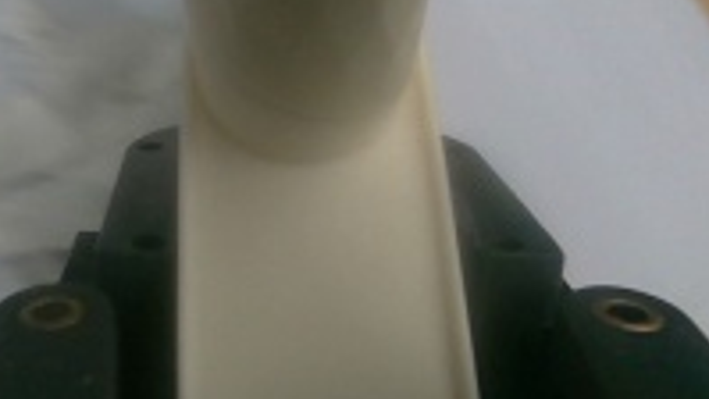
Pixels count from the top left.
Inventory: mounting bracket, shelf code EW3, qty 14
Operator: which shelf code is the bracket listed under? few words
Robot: Shelf code EW3
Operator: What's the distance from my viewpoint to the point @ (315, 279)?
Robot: About 8.0 cm from the camera.
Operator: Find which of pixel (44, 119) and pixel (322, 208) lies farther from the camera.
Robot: Pixel (44, 119) sits farther back.
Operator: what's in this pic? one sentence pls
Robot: A blurry close-up of a flat cream piece with a rounded, cylinder-like part at the top, between black parts with holes, over a pale background.
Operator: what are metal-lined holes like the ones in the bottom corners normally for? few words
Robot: Taking screws or bolts
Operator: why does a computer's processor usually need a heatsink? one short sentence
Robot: It carries heat away so the processor doesn't overheat.
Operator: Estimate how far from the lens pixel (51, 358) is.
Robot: Roughly 6.3 cm.
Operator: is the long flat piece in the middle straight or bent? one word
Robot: Straight
